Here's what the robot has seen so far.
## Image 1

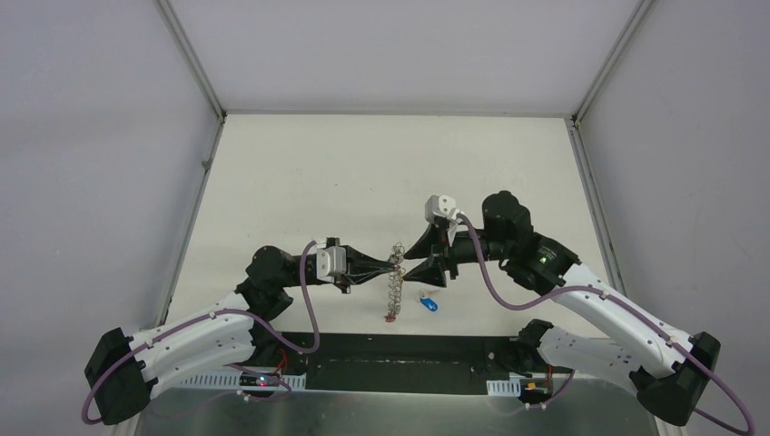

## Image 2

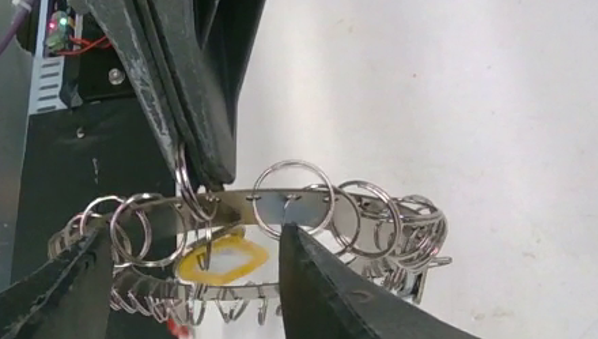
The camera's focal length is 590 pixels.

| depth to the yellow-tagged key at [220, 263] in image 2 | 0.174 m |
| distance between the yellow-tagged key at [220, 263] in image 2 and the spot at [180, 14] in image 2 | 0.073 m |
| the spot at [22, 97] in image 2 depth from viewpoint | 0.468 m |
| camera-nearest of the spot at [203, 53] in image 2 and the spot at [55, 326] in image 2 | the spot at [55, 326] in image 2 |
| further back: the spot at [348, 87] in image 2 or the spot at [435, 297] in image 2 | the spot at [348, 87] in image 2 |
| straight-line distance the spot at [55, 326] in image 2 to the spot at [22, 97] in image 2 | 0.439 m |
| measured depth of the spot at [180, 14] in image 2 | 0.154 m |
